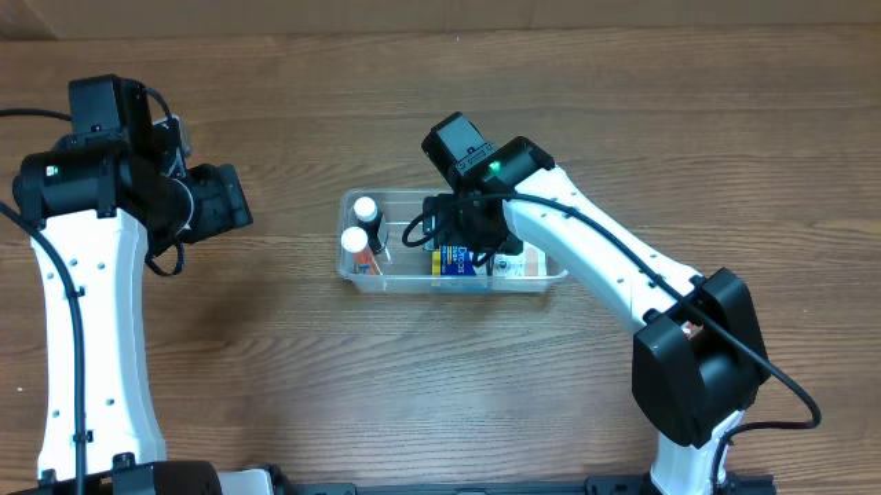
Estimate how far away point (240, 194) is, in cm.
64.6
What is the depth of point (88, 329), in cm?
41.0
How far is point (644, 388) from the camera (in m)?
0.499
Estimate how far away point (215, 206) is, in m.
0.625
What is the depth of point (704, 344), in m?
0.505
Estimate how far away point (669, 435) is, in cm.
51.3
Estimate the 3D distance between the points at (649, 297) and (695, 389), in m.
0.076
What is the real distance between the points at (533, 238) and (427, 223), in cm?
22.6
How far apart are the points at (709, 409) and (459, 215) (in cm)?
35.4
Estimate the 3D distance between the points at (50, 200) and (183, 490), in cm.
22.1
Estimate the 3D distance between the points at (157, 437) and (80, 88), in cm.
28.9
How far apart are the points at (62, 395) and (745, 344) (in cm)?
47.8
